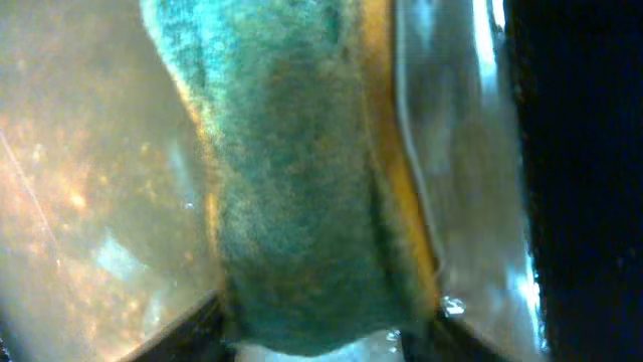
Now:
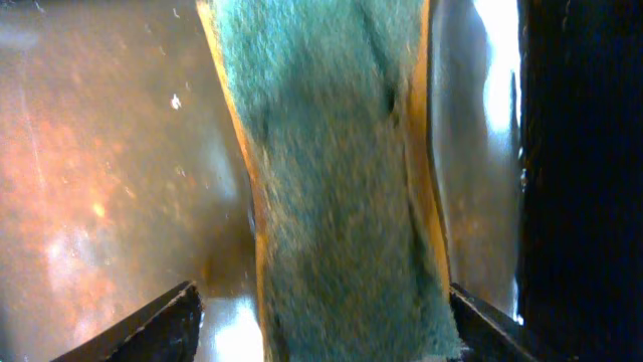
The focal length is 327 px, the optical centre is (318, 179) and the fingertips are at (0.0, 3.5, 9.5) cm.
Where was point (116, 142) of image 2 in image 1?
[77, 128]
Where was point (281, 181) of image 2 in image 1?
[224, 133]
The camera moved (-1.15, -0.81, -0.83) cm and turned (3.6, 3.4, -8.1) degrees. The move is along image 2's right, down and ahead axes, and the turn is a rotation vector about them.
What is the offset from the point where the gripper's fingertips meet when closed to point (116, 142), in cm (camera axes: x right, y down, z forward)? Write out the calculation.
Same point in image 1: (77, 128)
Lens distortion: small
With the camera's turn undone = (77, 128) rotated by (-3.6, -3.4, 8.1) degrees = (57, 111)
Shift in x = 57 - 116 = -59 px
Pixels from centre = 57 - 318 = -261 px
Depth = (focal length * move right - pixels from centre * move ahead) / shift = (327 * (-1.15) - (-261) * (-0.83)) / (-59) = (-376.05 - 216.63) / (-59) = -592.68 / (-59) = 10.0 cm
Right of the camera = (x - centre x) * depth / focal length = (116 - 318) * 10.0 / 327 = -6.2 cm
Down from the camera = (y - centre y) * depth / focal length = (142 - 179) * 10.0 / 327 = -1.1 cm
Offset = (right, down, depth) - fingertips = (-6.2, -1.1, 10.0) - (0.0, 3.5, 9.5) = (-6.2, -4.6, 0.5) cm
Between the fingers? no
